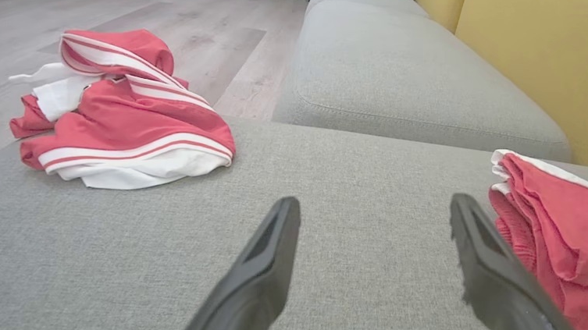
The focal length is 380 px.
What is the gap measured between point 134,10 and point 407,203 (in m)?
2.493

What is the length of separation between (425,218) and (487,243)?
243 millimetres

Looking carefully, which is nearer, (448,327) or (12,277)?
(448,327)

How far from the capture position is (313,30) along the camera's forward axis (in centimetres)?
106.1

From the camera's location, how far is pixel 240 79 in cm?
164.2

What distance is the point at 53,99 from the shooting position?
41.8 cm

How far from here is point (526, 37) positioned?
0.936 m

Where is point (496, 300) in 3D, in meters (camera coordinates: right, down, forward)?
(0.041, 0.028, 0.070)

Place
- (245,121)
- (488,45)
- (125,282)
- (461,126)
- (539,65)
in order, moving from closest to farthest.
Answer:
(125,282)
(245,121)
(461,126)
(539,65)
(488,45)

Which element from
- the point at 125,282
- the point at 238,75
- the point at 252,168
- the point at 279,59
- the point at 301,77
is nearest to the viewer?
the point at 125,282

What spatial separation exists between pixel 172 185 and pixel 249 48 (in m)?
1.819

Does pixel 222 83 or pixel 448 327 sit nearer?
pixel 448 327

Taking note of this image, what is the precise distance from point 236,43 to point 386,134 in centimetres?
163.1

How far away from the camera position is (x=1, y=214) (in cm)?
30.7

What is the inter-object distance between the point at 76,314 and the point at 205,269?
0.230ft

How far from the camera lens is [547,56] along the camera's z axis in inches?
32.17

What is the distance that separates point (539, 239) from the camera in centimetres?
23.1

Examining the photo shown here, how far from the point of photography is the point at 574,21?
2.434ft

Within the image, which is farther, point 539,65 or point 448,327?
point 539,65

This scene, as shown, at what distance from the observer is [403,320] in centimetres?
22.6

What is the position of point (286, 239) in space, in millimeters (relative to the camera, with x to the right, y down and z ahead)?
(-2, 18, 92)

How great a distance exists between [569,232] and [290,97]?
0.533m

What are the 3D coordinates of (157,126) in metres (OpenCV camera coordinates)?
(-0.116, -0.033, 0.359)
